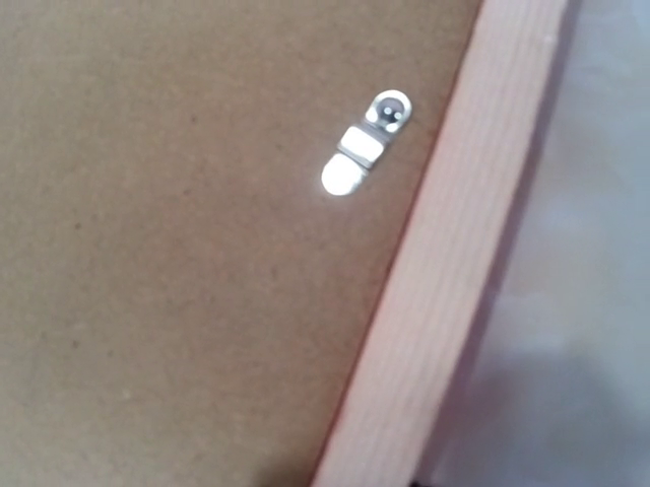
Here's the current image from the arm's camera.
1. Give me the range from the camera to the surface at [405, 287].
10.7 cm
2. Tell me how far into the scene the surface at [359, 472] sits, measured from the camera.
10.1 cm
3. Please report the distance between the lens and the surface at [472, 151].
10.8 cm
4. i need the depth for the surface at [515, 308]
10.9 cm
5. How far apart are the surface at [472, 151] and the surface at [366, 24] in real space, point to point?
4.0 cm
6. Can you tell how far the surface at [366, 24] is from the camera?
11.7 cm
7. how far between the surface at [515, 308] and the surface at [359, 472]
4.8 cm
